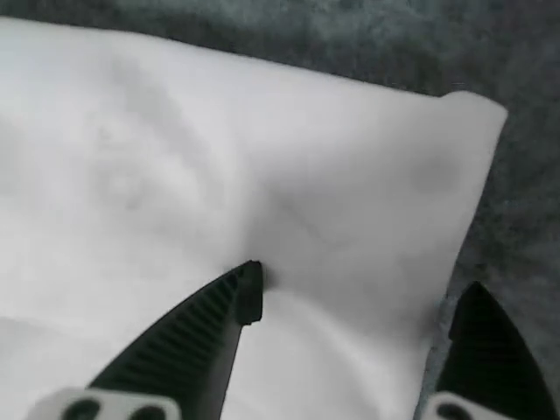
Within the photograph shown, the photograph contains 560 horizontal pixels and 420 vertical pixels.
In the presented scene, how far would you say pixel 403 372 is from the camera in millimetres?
136

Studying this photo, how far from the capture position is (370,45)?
0.367ft

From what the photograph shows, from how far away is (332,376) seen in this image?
0.142 meters

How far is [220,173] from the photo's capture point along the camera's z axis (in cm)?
12.5

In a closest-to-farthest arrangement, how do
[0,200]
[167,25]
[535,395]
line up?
[535,395] → [167,25] → [0,200]

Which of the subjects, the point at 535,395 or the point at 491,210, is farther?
the point at 491,210

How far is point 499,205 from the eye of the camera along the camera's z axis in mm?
122

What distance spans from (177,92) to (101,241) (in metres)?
0.062

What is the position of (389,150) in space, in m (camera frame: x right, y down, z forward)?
(0.029, -0.017, 0.112)

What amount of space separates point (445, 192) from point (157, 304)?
10.5 centimetres

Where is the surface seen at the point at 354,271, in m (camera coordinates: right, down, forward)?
(0.021, 0.019, 0.123)

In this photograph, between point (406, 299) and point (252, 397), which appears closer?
point (406, 299)

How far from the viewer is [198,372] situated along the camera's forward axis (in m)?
0.086

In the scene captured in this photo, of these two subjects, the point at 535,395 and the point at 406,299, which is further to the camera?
the point at 406,299

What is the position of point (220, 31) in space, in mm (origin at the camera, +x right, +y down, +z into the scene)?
(-20, -52, 115)

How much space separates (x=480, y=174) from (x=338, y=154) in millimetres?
42

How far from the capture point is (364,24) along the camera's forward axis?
0.363 ft

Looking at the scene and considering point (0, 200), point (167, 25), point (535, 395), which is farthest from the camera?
point (0, 200)

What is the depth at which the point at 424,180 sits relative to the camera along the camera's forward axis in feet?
0.370

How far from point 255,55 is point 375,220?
6.0cm

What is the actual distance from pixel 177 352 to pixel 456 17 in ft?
0.369

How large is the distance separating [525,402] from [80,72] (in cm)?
14.1

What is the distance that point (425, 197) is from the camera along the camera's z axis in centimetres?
11.4
